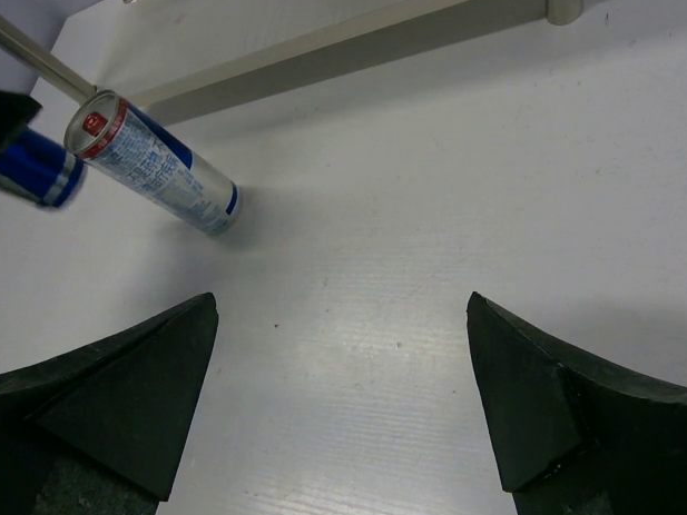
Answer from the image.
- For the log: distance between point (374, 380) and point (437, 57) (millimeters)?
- Roughly 259 millimeters in a straight line.
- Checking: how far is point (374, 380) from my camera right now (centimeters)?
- 28 centimeters or so.
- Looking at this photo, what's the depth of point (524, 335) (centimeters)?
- The depth is 10 centimeters.
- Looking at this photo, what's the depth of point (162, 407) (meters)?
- Point (162, 407) sits about 0.11 meters away.
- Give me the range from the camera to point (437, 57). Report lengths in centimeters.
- 35 centimeters or so.
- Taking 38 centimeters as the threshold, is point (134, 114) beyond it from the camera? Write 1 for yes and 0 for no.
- 0
